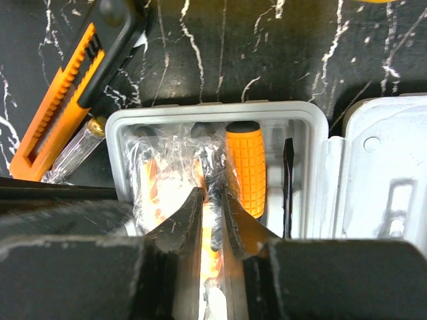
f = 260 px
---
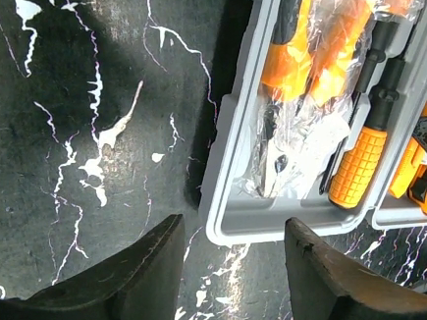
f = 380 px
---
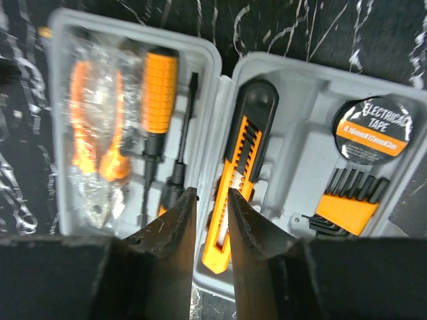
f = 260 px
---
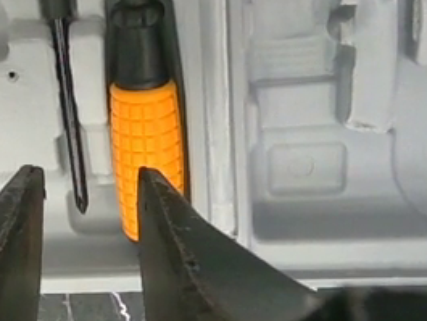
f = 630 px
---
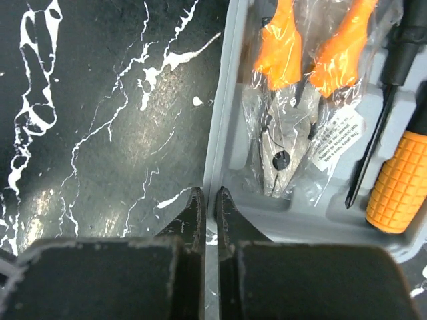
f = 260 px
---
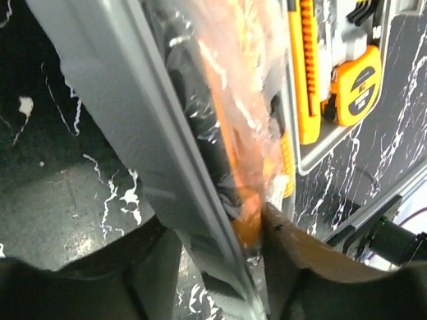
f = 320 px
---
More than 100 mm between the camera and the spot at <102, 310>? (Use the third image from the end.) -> Yes
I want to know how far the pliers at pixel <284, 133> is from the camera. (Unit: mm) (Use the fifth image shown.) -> Around 129 mm
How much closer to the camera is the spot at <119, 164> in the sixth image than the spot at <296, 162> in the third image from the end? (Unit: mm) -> 47 mm
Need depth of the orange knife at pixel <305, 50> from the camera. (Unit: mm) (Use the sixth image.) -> Around 187 mm
